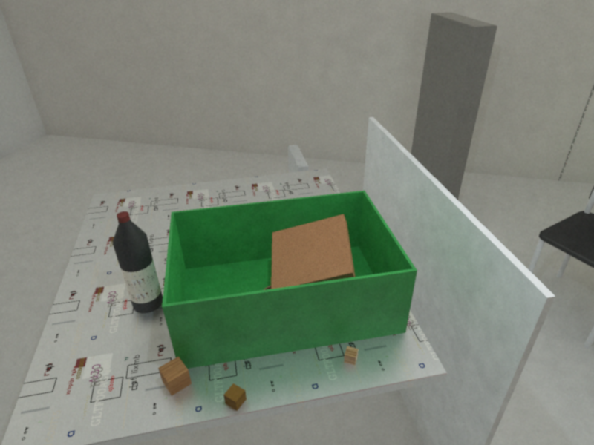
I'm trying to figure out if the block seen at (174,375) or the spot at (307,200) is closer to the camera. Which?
The block seen at (174,375).

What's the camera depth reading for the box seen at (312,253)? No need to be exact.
1.15 m.

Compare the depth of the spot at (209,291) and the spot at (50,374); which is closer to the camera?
The spot at (50,374).

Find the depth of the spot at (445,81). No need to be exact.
2.67 m.

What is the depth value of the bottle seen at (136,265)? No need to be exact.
1.14 m.

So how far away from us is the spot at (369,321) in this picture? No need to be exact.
1.10 m.

